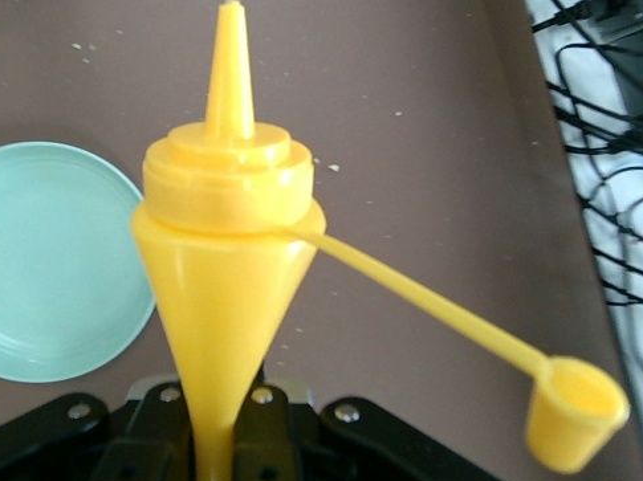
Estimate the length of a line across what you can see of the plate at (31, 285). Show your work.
Actual span ≈ 19.7 cm
Opposite edges: (13, 145), (43, 380)
Apparent span = √((43 - 13)² + (380 - 145)²) = 237 px
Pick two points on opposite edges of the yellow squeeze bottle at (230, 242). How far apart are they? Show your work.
Actual span ≈ 3.9 cm
Opposite edges: (145, 264), (323, 219)
Apparent span = √((323 - 145)² + (264 - 219)²) = 184 px
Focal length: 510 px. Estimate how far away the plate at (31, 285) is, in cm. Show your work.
Distance = focal length · actual span / apparent span = 510 · 19.7 / 237 = 42.4 cm
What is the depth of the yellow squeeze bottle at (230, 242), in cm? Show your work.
Distance = focal length · actual span / apparent span = 510 · 3.9 / 184 = 10.8 cm
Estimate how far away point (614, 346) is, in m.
0.509
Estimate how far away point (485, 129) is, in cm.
48.5
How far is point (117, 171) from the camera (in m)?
0.421
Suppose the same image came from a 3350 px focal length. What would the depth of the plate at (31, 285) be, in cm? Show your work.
Distance = focal length · actual span / apparent span = 3350 · 19.7 / 237 = 278.5 cm
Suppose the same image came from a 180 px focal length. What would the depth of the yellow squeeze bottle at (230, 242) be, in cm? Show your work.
Distance = focal length · actual span / apparent span = 180 · 3.9 / 184 = 3.8 cm
